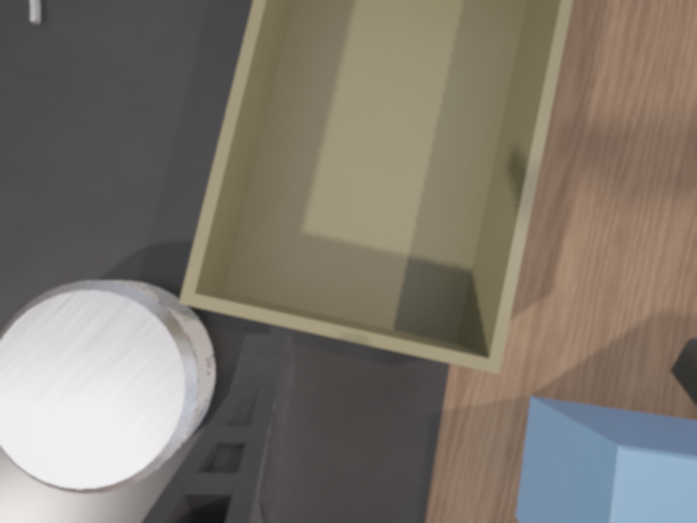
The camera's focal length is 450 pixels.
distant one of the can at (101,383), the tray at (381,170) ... tray
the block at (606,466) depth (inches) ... 6.1
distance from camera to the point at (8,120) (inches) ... 8.6
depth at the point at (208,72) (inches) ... 8.8
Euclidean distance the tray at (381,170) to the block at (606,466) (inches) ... 5.9
